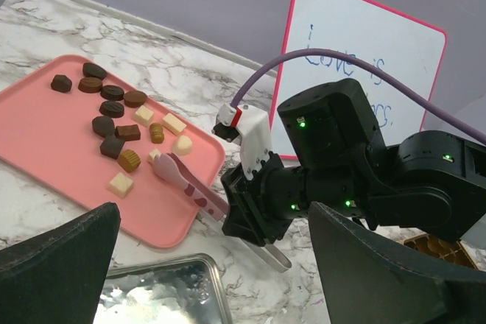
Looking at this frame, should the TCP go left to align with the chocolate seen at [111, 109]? yes
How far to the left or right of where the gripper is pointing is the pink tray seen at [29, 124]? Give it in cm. left 25.5 centimeters
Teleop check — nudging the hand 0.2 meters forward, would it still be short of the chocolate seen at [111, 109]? yes
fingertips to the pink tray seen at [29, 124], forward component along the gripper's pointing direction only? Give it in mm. 235 millimeters
